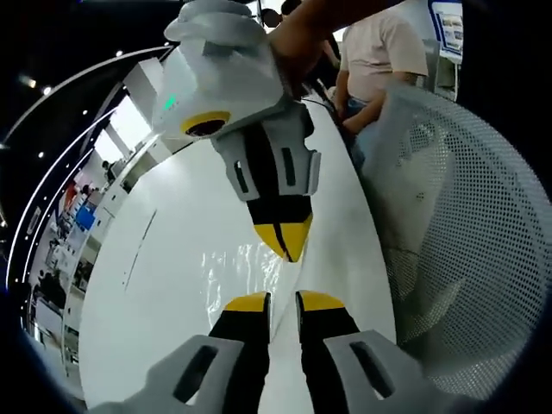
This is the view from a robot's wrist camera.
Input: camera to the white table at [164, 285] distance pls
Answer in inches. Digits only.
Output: 11.5
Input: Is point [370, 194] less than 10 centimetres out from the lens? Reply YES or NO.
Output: NO
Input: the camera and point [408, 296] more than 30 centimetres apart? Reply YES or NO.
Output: NO
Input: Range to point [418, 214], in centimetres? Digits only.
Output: 16.5
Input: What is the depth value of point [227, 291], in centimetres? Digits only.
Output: 24.0
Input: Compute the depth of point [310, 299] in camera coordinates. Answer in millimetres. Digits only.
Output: 90
